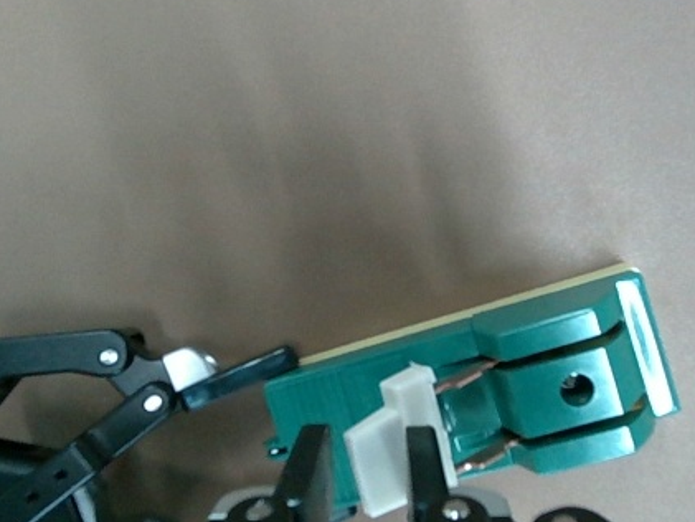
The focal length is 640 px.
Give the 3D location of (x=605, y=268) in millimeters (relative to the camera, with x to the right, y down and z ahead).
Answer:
(85, 2, 204)

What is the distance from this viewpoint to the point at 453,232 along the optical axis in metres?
0.213

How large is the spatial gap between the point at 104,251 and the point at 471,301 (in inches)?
5.22

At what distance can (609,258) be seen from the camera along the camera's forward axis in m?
0.204

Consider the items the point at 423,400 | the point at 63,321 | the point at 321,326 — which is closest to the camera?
the point at 423,400

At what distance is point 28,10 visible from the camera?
23.8cm

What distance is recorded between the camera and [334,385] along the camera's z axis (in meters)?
0.196

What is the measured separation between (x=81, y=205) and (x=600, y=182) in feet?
0.598

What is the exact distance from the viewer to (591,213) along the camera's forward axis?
20.4 centimetres

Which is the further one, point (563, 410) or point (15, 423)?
point (15, 423)

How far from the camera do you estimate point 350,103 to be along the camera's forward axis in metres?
0.217

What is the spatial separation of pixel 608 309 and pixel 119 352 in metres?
0.141

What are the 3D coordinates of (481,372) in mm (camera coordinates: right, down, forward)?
(38, 31, 178)

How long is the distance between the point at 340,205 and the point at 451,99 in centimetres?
5.2

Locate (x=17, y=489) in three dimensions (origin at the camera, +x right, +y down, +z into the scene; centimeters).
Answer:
(-9.2, 6.4, 19.0)

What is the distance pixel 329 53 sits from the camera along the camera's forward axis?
21.7 cm

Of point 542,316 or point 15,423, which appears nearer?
point 542,316

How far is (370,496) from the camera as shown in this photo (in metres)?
0.148

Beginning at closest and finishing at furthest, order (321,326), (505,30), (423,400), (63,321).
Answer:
1. (423,400)
2. (505,30)
3. (321,326)
4. (63,321)

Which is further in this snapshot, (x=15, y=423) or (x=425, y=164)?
(x=15, y=423)

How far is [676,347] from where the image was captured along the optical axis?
0.202 metres

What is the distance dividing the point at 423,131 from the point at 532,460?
0.358 ft

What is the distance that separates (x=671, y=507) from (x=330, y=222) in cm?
15.1
